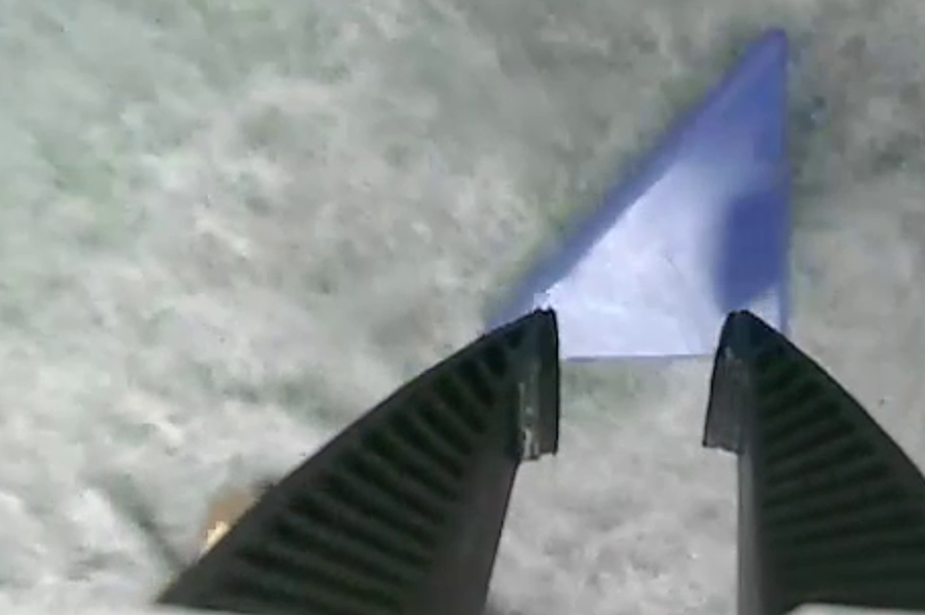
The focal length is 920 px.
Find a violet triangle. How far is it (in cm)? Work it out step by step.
Position in the image: (681, 227)
Endpoints: (630, 173), (783, 325)
Size in pixels = sqrt((783 - 630)^2 + (325 - 173)^2) = 216 px
True size ≈ 3.3 cm
Depth = focal length * true size / size in pixels = 920 * 3.3 / 216 = 14.1 cm
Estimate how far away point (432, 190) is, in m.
0.14
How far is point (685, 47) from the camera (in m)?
0.13
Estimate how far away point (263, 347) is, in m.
0.16
